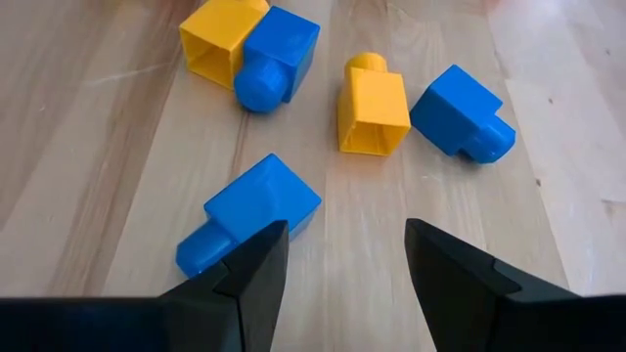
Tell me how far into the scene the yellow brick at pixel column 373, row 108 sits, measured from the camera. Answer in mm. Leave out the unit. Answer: 165
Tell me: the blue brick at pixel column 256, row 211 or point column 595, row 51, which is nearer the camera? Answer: blue brick at pixel column 256, row 211
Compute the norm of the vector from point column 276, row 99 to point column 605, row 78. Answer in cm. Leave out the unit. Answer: 29.7
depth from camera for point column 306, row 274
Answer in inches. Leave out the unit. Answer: 5.9
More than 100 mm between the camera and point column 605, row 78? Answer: yes
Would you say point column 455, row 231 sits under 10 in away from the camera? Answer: yes
